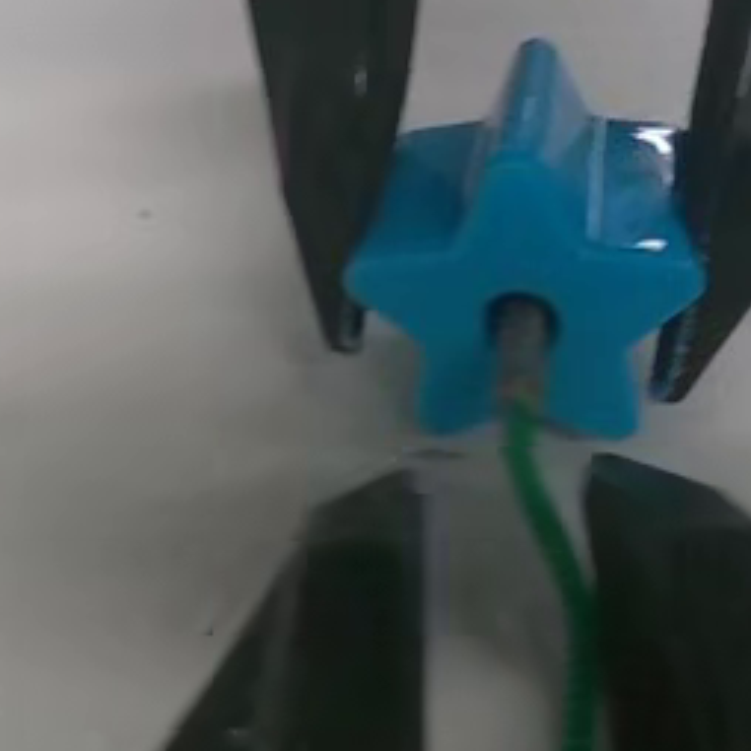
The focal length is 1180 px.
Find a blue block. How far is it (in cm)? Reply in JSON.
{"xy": [542, 199], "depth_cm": 10.3}
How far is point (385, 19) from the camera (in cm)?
10.9
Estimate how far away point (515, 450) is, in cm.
10.8
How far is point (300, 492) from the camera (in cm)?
11.9
